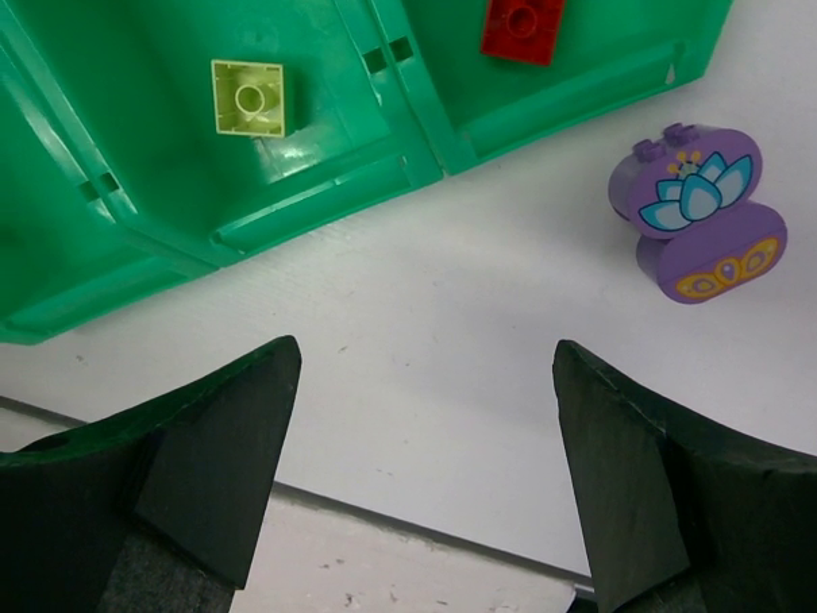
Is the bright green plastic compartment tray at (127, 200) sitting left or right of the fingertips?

Left

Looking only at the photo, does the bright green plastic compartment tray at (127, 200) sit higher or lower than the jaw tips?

Higher

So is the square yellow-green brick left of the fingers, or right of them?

Left

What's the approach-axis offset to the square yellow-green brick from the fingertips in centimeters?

13.8cm

